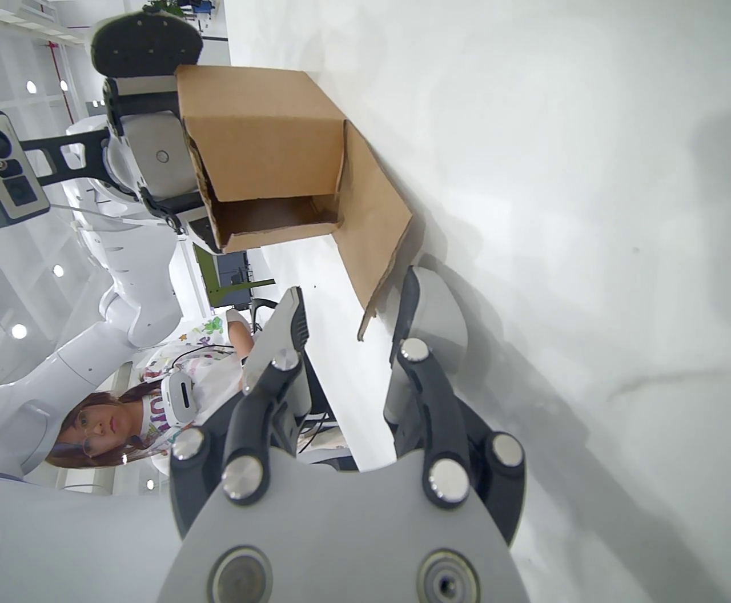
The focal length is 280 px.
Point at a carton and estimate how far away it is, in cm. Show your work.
Pixel: (282, 168)
Edges: (239, 250), (334, 105)
Size in pixels = √((334 − 239)² + (250 − 105)²) = 173 px
Actual size ≈ 9.9 cm
Depth = focal length × actual size / size in pixels = 280 × 9.9 / 173 = 16.0 cm
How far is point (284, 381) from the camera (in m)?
0.076
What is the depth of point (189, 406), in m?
0.753
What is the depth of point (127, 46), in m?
0.123
